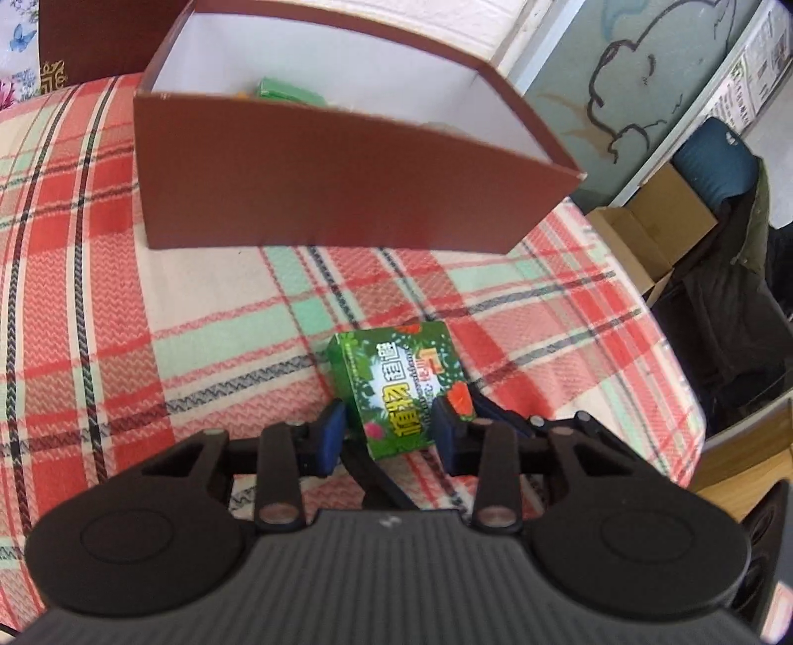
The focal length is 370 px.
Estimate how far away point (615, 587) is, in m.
0.04
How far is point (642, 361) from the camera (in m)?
0.28
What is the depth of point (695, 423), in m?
0.27
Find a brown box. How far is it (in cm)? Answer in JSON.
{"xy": [425, 151], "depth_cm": 17.1}
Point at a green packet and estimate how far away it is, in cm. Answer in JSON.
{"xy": [389, 372], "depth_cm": 16.1}
